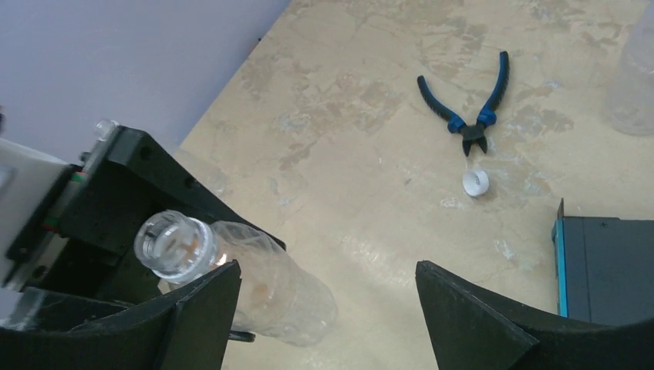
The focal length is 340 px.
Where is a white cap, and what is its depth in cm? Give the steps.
Position in the image: (475, 177)
Endpoints: (472, 170), (479, 195)
Size in pixels = √((479 - 472)² + (195 - 170)²) = 26 px
True size ≈ 3.0 cm
Distance from the camera = focal length · true size / size in pixels = 340 · 3.0 / 26 = 39.2 cm
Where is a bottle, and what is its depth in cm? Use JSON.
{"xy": [287, 310], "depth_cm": 21.0}
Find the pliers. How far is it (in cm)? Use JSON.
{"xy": [470, 132], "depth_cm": 40.6}
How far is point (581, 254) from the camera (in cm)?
29.0
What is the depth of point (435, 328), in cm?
12.1
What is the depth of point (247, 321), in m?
0.186
